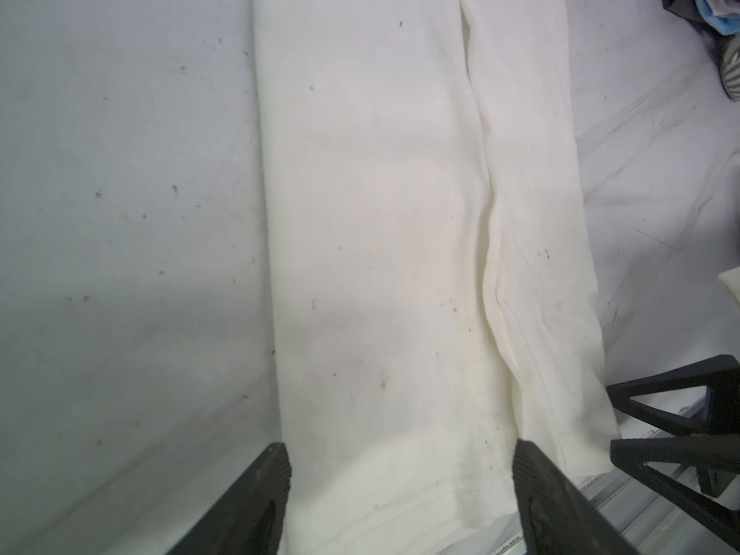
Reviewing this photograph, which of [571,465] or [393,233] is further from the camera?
[571,465]

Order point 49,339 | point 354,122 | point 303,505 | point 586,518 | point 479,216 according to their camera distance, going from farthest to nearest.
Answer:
point 479,216 → point 354,122 → point 303,505 → point 49,339 → point 586,518

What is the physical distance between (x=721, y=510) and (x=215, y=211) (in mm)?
286

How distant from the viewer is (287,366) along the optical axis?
0.14m

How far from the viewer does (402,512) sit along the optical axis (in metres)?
0.15

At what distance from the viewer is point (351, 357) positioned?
14.5 centimetres

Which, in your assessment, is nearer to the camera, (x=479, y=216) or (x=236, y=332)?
(x=236, y=332)

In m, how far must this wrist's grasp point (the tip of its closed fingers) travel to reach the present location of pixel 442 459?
0.08

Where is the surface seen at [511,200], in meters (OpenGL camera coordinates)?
(0.089, 0.045, -0.189)

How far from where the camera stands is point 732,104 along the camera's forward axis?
34.4 cm

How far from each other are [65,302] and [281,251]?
2.81 inches

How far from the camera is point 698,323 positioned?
275 millimetres

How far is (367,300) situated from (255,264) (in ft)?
0.17

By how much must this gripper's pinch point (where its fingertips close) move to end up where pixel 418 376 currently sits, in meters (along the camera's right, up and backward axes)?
(0.019, 0.005, -0.062)

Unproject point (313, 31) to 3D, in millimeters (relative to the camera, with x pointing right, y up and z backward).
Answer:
(-26, 108, -149)

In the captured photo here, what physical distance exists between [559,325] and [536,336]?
0.03 metres

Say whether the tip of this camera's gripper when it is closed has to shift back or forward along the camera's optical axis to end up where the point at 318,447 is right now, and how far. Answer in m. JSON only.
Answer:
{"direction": "forward", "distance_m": 0.042}

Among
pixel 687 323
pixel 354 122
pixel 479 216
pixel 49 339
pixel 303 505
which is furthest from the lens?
pixel 687 323

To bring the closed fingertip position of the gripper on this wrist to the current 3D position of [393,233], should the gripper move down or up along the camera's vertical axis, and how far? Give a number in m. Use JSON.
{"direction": "up", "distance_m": 0.072}

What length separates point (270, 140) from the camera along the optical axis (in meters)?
0.14

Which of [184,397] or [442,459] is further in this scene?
[442,459]

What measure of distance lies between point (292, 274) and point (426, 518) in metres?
0.13

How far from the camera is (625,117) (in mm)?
251

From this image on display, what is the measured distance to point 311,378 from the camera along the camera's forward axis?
0.451ft

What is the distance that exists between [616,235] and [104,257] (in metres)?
0.31

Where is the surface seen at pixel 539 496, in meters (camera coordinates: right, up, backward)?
(0.040, -0.049, -0.071)

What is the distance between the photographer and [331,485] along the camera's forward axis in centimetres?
13.6
